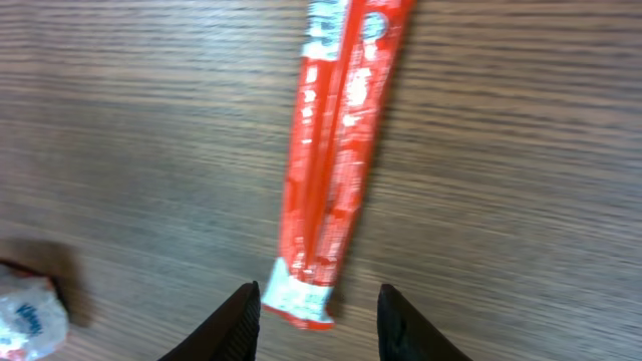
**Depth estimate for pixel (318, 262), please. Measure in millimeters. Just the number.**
130

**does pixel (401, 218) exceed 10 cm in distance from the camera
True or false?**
true

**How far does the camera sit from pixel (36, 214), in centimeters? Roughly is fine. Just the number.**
19

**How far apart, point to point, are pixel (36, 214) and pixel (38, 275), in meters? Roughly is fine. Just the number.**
0.05

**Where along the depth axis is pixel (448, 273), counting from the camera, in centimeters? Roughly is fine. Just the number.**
13

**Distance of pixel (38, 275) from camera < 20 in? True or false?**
true

